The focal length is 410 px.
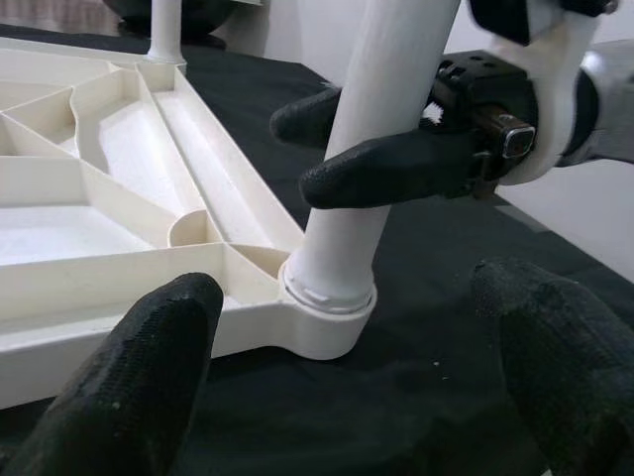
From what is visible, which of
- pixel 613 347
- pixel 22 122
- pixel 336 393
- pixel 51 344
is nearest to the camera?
pixel 613 347

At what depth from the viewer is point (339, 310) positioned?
217mm

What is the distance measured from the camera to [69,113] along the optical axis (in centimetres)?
38.0

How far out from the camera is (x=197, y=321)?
8.1 cm

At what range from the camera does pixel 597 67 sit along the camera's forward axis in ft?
0.616

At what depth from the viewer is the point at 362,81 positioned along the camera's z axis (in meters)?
0.165

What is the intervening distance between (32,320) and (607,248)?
55.1cm

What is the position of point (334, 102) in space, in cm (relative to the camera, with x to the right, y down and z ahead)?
(0.6, -6.8, 20.4)

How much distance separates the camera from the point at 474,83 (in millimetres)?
164

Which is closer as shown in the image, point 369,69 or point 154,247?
point 369,69

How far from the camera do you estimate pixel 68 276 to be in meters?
0.199

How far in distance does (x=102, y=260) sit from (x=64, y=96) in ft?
0.857

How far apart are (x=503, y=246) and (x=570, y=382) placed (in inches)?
15.70

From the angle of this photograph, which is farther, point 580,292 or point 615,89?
point 615,89

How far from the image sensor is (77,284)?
20.3 cm

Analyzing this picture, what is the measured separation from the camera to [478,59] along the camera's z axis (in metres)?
0.181

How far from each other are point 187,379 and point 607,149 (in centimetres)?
22.8

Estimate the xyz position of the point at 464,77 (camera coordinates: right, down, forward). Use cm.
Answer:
(5.9, -6.7, 16.8)

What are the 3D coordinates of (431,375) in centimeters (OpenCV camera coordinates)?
(6.6, 8.3, 24.1)

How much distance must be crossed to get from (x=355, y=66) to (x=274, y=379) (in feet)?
0.517

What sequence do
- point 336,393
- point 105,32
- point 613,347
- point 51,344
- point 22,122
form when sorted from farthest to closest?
point 105,32
point 22,122
point 336,393
point 51,344
point 613,347

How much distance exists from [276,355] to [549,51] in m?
0.196

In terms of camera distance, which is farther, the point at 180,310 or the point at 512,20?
the point at 512,20
